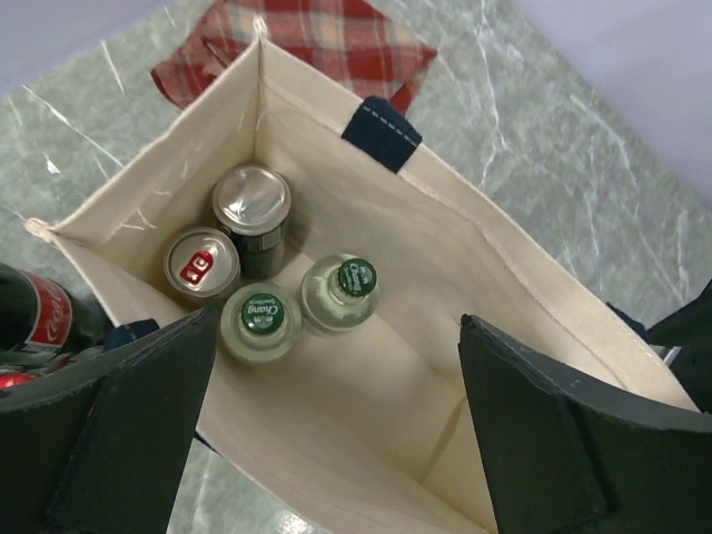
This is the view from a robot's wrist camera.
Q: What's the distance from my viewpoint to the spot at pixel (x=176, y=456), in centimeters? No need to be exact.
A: 12 centimeters.
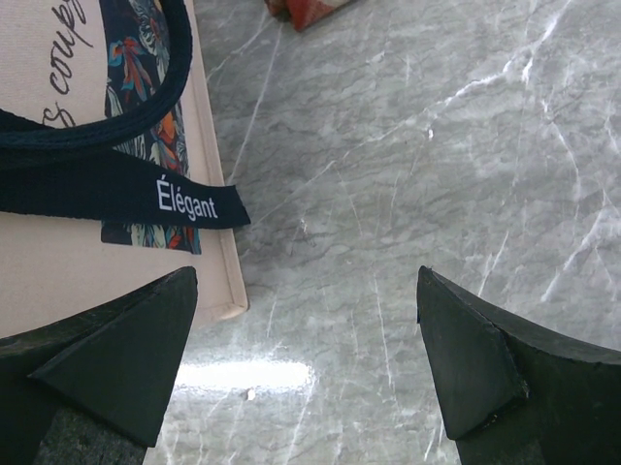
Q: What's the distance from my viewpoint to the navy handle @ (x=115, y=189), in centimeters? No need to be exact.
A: 19 centimeters.
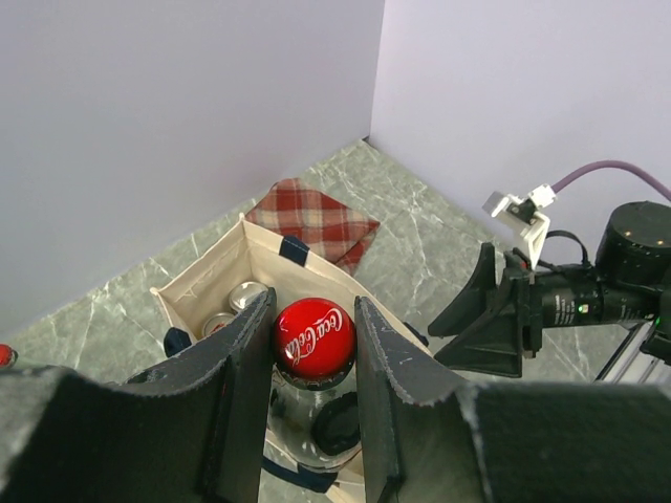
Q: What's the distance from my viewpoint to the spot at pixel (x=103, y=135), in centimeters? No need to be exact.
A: 59 centimeters.
